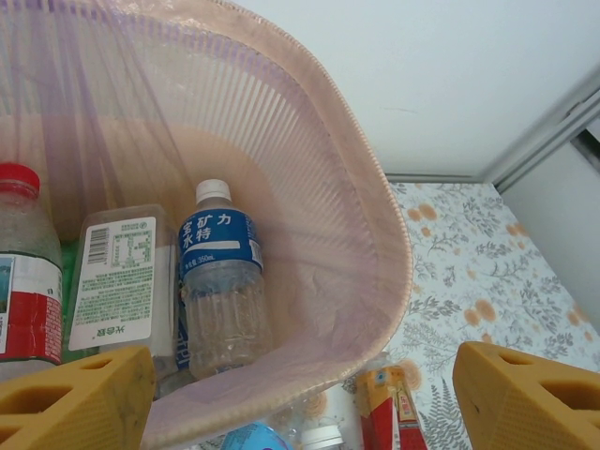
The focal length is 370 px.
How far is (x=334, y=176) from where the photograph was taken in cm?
24.0

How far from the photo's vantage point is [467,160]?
2.808 ft

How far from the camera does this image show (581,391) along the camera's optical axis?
0.070 metres

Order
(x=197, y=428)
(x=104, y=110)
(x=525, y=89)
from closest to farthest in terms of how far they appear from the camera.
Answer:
(x=197, y=428)
(x=104, y=110)
(x=525, y=89)

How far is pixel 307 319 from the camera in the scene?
250 millimetres

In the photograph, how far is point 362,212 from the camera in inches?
8.57

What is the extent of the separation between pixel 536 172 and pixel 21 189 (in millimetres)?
1000

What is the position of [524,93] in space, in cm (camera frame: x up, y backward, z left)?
(25.6, -70.9, -44.3)

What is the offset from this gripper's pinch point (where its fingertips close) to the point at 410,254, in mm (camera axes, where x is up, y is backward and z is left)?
(20, -90, -55)

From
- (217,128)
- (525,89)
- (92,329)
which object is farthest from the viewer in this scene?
(525,89)

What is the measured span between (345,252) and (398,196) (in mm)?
501

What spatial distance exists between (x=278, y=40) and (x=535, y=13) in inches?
20.14

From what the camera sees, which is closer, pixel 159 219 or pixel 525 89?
pixel 159 219

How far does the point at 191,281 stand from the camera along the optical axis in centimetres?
27.2

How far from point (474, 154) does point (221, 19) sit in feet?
2.451

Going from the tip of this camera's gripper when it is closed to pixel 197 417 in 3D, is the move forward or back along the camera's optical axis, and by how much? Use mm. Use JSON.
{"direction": "forward", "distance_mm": 21}

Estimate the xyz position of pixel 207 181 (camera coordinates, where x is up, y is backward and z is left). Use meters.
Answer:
(0.039, -0.330, 0.079)

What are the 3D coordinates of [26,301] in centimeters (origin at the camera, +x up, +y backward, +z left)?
(-4.4, -21.0, 15.5)

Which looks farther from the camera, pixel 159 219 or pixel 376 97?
pixel 376 97

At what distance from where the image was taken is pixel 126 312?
0.807 feet

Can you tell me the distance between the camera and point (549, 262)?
2.842ft

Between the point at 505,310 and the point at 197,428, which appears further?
the point at 505,310

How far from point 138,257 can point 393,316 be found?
7.50 inches

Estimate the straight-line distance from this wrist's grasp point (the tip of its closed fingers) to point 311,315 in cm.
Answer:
15.5

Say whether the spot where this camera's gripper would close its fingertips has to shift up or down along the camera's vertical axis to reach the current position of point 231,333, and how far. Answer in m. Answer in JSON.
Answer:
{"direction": "down", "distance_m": 0.039}

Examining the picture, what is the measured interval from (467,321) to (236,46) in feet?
1.732

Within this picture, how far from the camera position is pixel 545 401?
62 millimetres
